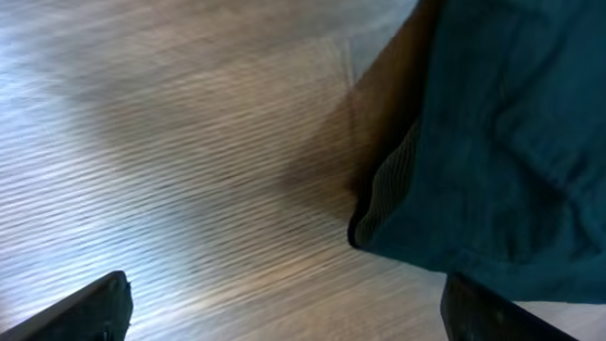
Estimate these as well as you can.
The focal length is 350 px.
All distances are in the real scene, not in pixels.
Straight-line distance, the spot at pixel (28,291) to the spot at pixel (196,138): 8.2cm.
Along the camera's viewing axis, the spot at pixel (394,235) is 16.4cm out.
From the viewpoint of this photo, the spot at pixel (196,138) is 12.1cm away.
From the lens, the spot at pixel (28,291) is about 12.2cm away.
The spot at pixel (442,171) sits 16.2cm from the camera.
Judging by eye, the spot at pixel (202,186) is 12.9cm from the camera.
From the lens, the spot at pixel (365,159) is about 14.9cm away.
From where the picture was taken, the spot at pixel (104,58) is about 10.1cm away.
